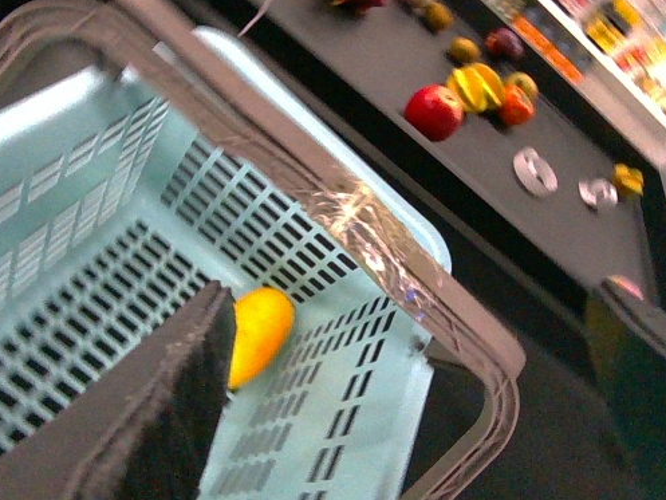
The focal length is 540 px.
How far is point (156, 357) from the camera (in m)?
0.075
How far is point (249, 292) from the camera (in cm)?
51.7
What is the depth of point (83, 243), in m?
0.467
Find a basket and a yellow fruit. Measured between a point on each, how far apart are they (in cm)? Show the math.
Basket: at (85, 205), depth ≈ 41.5 cm
Yellow fruit: at (264, 310), depth ≈ 49.3 cm
Gap across the image ≈ 16.0 cm
Depth gap = 49.3 - 41.5 = 7.8 cm
Distance = √(gap across the image² + depth gap²) = √(16.0² + 7.8²) = 17.8 cm
